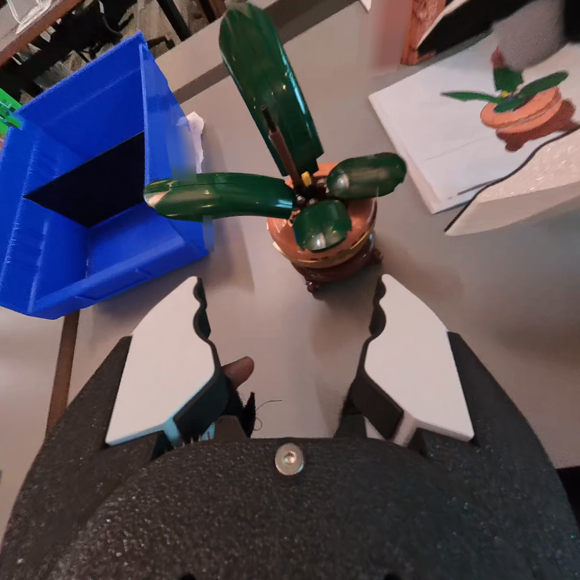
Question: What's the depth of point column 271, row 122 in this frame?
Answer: Around 0.127 m.

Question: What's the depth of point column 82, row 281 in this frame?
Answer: Around 0.251 m.

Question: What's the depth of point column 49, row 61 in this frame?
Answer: Around 1.294 m.

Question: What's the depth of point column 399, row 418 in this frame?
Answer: Around 0.062 m.

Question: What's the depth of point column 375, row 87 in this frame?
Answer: Around 0.286 m.

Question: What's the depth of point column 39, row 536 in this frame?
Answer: Around 0.043 m.

